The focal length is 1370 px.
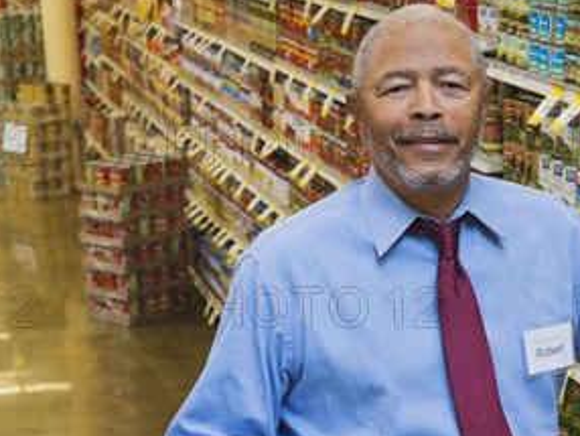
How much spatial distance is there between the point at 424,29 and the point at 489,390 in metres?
0.61

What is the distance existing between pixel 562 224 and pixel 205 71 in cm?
623

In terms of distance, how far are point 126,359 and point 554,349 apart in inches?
199

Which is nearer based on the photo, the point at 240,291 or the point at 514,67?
the point at 240,291

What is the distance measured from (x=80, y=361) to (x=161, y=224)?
1140mm

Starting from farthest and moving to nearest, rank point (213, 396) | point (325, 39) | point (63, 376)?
point (63, 376), point (325, 39), point (213, 396)

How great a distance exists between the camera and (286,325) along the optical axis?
2.18 meters

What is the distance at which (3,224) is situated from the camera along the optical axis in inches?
402

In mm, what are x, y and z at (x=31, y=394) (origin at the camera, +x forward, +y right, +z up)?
(6720, -1251, -856)

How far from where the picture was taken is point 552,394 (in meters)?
2.34

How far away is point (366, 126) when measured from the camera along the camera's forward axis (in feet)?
7.68

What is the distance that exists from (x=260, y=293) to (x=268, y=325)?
59 mm

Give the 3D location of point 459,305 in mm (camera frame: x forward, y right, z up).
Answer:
(2230, 276, -142)

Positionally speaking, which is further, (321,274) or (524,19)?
(524,19)

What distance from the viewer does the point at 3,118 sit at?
11410 mm

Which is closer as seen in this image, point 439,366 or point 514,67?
point 439,366

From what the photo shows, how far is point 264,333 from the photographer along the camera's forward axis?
7.11ft

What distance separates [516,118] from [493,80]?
21cm

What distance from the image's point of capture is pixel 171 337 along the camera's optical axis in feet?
24.8

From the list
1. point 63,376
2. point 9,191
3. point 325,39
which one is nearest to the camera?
point 325,39

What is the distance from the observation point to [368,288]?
2234 millimetres

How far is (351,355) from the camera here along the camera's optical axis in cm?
218

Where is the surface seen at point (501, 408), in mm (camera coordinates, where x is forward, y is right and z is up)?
(2243, 349, -314)
